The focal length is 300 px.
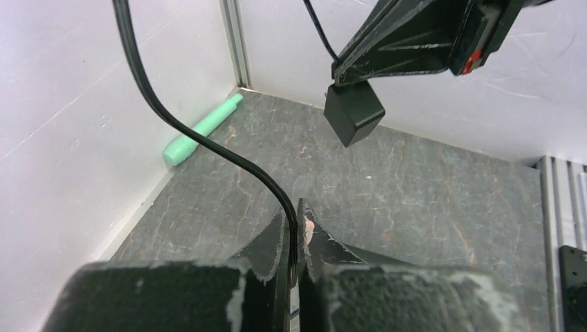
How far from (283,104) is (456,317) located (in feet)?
2.385

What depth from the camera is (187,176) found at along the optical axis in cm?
61.6

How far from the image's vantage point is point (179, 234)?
21.45 inches

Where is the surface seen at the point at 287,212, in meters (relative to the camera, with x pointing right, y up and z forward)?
(-0.004, -0.018, 0.121)

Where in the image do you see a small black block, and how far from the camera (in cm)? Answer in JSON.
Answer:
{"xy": [352, 114], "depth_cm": 24.3}

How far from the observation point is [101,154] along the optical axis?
1.561ft

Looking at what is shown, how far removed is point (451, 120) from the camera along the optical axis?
659mm

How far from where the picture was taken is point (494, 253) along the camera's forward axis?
520 millimetres

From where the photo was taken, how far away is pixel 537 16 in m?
0.457

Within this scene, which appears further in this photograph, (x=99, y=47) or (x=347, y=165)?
(x=347, y=165)

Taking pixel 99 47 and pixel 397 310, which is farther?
pixel 99 47

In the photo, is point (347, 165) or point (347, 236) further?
point (347, 165)

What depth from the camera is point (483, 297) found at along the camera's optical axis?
3.1cm

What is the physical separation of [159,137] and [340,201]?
1.233 feet

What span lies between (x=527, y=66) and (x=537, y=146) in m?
0.206

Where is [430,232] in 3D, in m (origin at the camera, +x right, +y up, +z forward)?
(0.240, -0.120, 0.543)

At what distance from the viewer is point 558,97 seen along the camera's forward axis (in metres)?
0.537

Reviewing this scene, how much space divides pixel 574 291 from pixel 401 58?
52.8 cm
